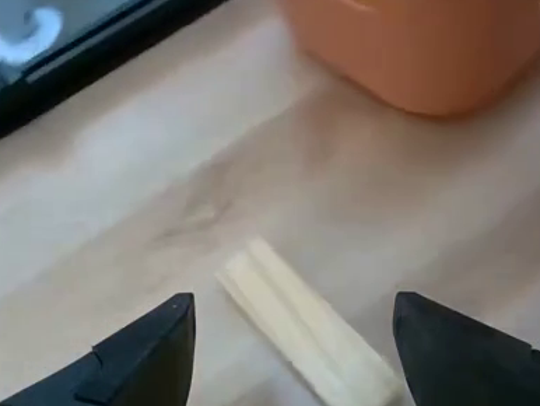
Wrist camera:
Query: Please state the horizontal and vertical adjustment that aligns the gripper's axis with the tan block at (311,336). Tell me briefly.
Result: It's 1.1cm to the right and 3.3cm down.
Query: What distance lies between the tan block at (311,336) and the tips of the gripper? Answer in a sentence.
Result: The distance separating the tan block at (311,336) from the fingertips is 5.6cm.
